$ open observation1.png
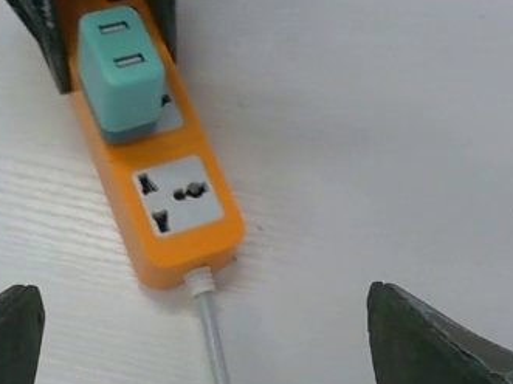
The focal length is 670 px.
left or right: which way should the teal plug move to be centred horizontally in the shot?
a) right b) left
a)
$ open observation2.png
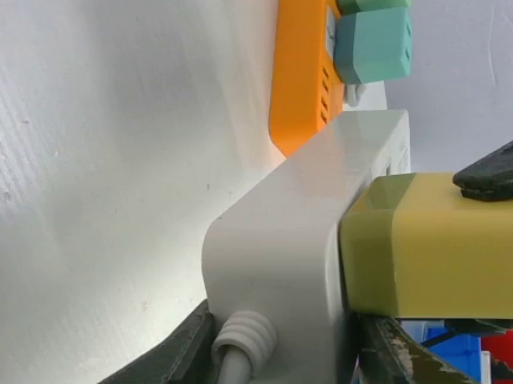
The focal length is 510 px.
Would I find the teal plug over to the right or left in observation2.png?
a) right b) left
a)
